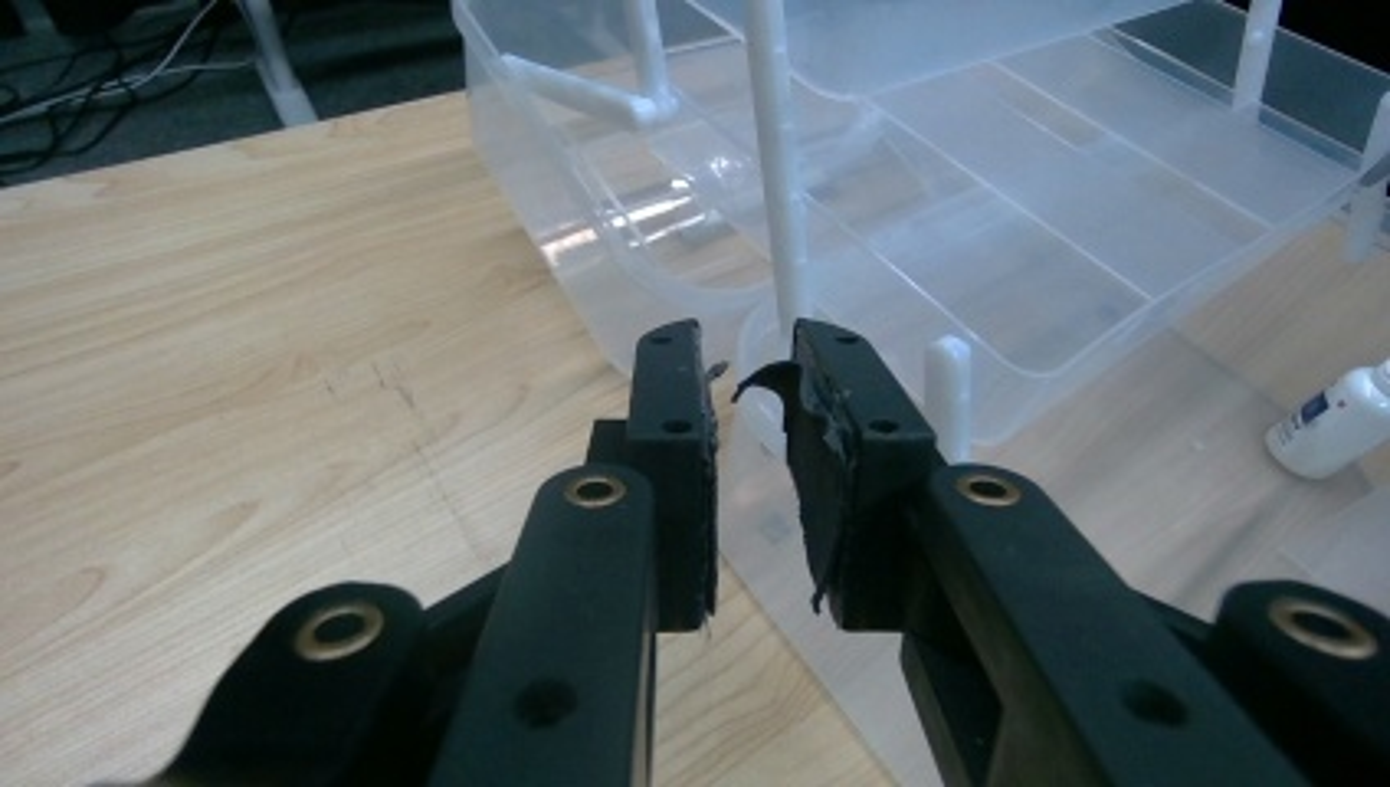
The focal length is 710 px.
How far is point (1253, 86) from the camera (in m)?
0.317
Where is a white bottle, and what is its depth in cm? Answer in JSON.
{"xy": [1335, 427], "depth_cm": 31.6}
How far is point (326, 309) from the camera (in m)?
0.338
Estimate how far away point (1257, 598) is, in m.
0.061
